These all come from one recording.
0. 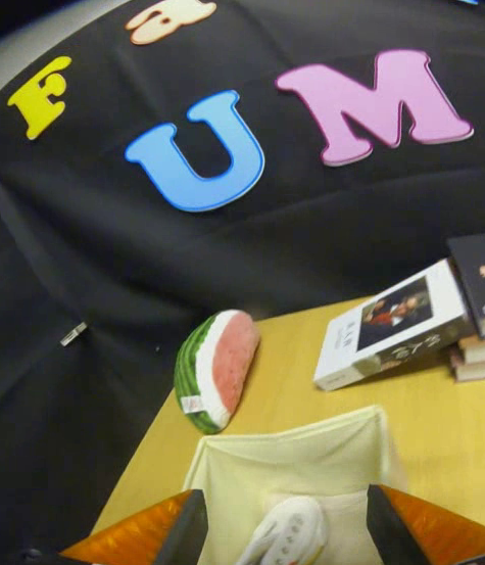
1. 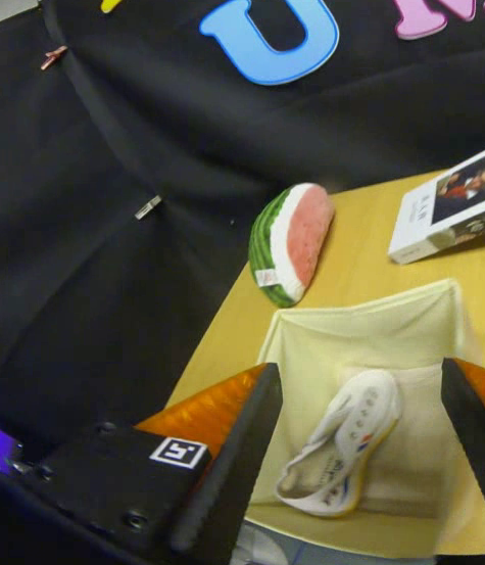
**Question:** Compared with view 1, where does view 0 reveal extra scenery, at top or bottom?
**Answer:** Top.

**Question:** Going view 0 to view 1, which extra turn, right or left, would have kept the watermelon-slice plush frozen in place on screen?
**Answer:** Right.

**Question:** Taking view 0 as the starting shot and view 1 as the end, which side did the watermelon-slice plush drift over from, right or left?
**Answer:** Left.

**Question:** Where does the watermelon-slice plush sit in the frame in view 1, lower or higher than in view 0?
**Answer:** Higher.

